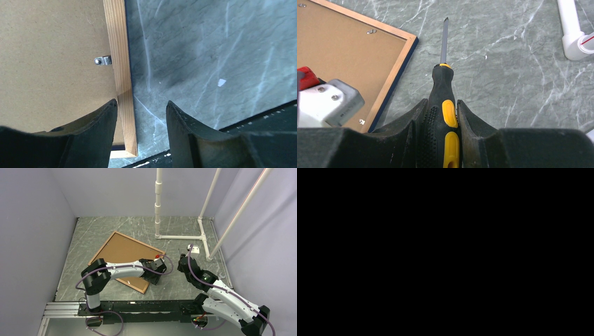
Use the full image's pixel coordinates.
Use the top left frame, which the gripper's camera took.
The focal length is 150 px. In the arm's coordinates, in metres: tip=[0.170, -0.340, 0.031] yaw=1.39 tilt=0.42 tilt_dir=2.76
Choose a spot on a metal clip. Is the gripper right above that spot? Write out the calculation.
Metal clip: pixel (102, 61)
Spot straight below the gripper: (141, 91)
Gap right in the image ≈ -0.036 m
Gap up in the image ≈ 0.038 m
Image right, in the arm's axes = (cos(yaw), sin(yaw)) = (cos(1.39), sin(1.39)) = (0.180, 0.984)
Image up, in the arm's axes = (-sin(yaw), cos(yaw)) = (-0.984, 0.180)
Move = gap right * image right + gap up * image up = -0.036 * (0.180, 0.984) + 0.038 * (-0.984, 0.180) = (-0.044, -0.029) m
New position = tip + move = (0.170, -0.340) + (-0.044, -0.029) = (0.126, -0.369) m
Distance to move = sqrt((-0.044)^2 + (-0.029)^2) = 0.053 m
Lined up (within 0.02 m)? 0.053 >= 0.02, so no
